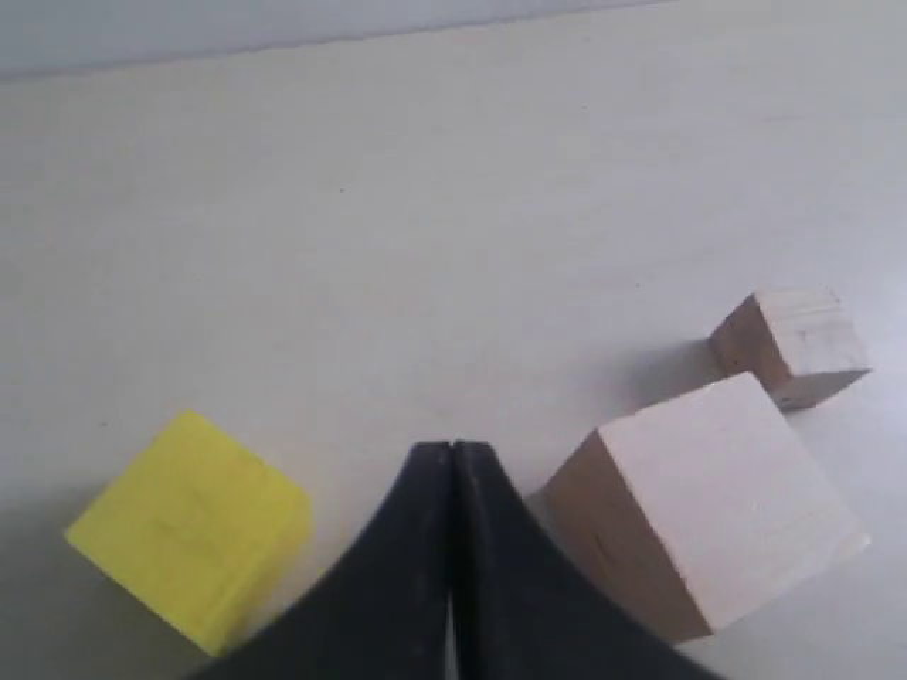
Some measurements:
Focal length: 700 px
The yellow cube near column 200, row 524 — how much sideways and how much up or down to line up?
1. right 89 mm, up 86 mm
2. left 89 mm, down 86 mm
3. right 89 mm, down 86 mm
4. left 89 mm, up 86 mm
2
Lateral shift needed to align the end effector with the wood cube near column 695, row 509?
1. left 89 mm
2. right 89 mm
2
If the end effector travels 250 mm straight along where it's pointed, does it stop short of the wood cube near column 695, row 509?
1. Yes
2. No
2
How much more forward travel do the fingers need to be level with the yellow cube near column 200, row 524?
1. 103 mm
2. 159 mm
1
how much up/down does the arm need to go, in the end effector's frame, to face the wood cube near column 695, row 509 straight on
1. up 90 mm
2. down 90 mm
2
